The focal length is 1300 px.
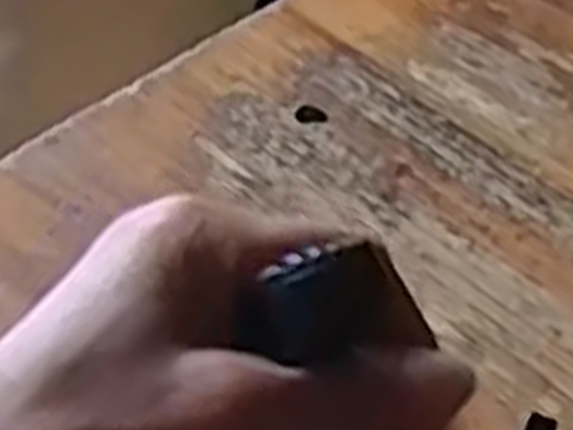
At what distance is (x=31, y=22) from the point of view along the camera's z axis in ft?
3.06

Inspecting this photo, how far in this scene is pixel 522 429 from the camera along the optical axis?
397 millimetres

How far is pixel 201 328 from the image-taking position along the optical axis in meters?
0.26

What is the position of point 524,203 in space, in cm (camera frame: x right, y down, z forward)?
(8.4, -0.4, 46.4)

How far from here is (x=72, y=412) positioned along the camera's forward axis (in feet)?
0.81

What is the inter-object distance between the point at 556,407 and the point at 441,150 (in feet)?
0.38

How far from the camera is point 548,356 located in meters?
0.42

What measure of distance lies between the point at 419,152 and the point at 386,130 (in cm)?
1.6

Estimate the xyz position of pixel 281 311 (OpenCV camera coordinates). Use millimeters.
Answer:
(-1, 19, 257)

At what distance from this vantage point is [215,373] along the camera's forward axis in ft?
0.83

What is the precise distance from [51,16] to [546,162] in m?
0.53

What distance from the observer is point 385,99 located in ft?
1.63

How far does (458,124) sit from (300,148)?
6.2 centimetres

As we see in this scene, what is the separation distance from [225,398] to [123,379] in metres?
0.02

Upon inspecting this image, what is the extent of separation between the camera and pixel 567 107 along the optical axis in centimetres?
50.2

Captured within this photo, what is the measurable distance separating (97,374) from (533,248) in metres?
0.23

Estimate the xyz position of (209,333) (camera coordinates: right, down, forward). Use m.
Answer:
(-0.015, 0.023, 0.256)

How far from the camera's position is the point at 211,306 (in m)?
0.26
